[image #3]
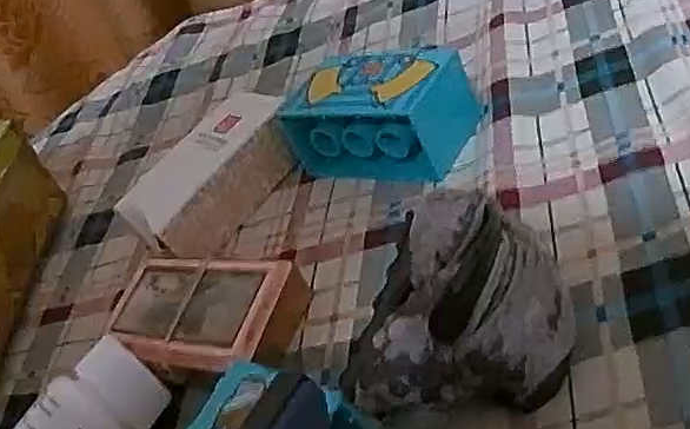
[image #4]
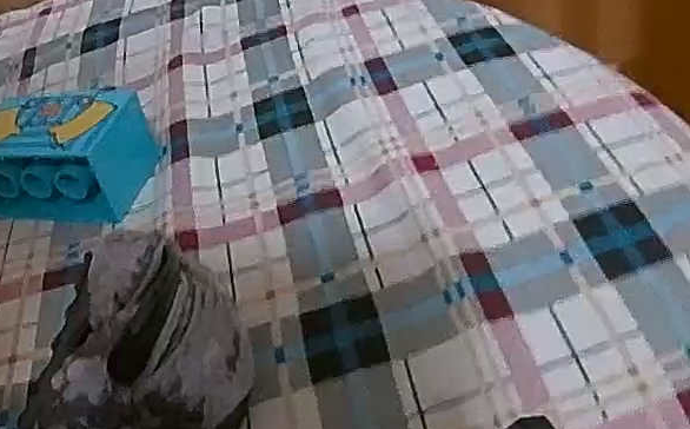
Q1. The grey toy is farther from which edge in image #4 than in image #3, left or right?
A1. Right

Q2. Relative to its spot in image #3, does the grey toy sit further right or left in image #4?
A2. Left

